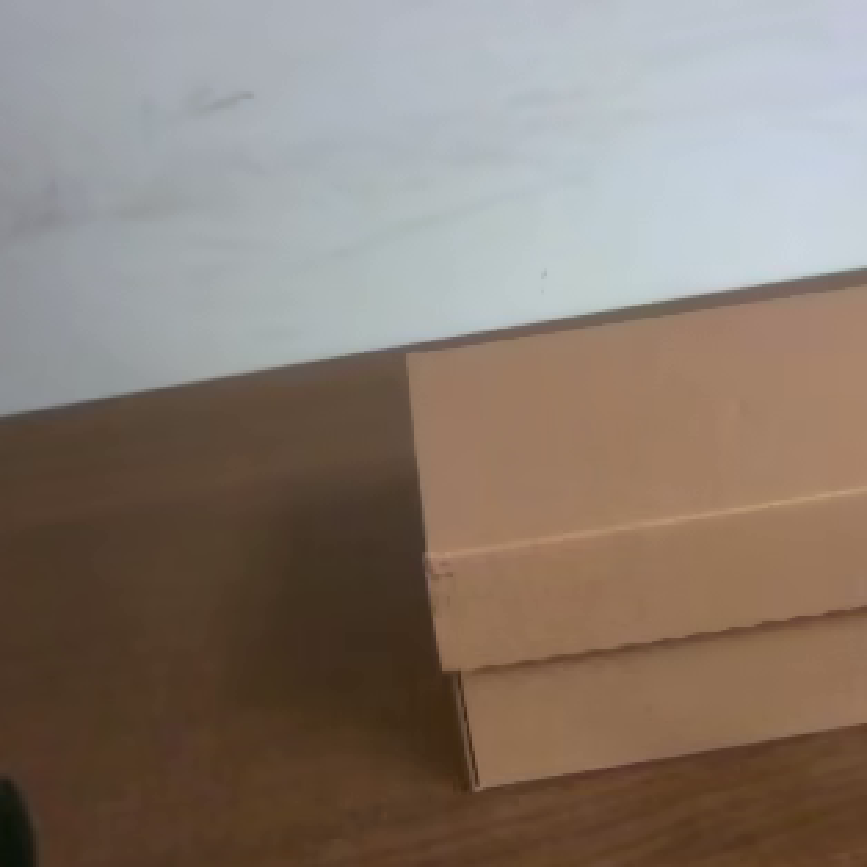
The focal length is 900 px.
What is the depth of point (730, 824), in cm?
27.7
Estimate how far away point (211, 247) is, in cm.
57.0
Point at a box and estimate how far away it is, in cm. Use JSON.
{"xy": [771, 501], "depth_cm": 24.0}
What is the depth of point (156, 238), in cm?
56.3
